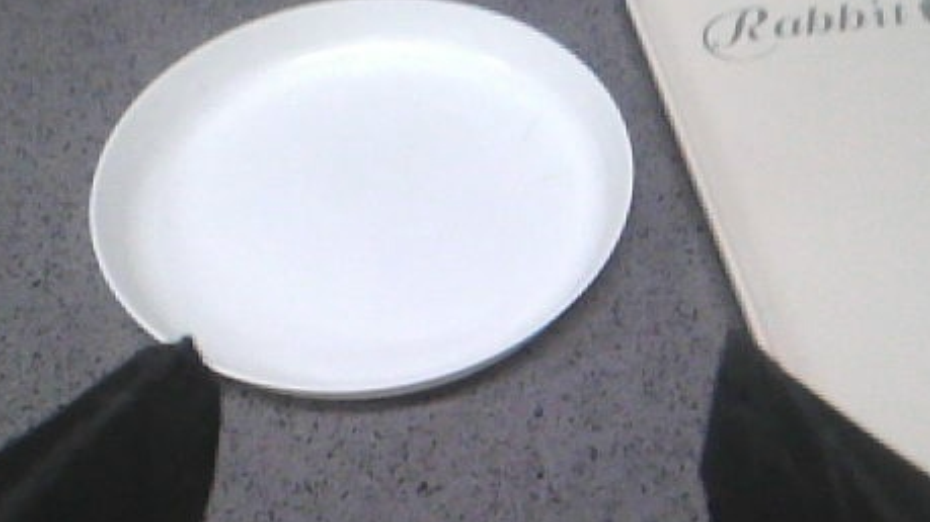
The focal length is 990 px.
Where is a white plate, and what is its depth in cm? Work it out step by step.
Pixel: (365, 189)
Edges: (92, 196), (629, 196)
Apparent size = 629 - 92 = 537 px
Actual size ~ 18.1 cm
Distance from the camera = focal length * actual size / apparent size = 990 * 18.1 / 537 = 33.4 cm
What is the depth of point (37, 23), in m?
0.43
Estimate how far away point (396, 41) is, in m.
0.41
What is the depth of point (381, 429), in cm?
29.3
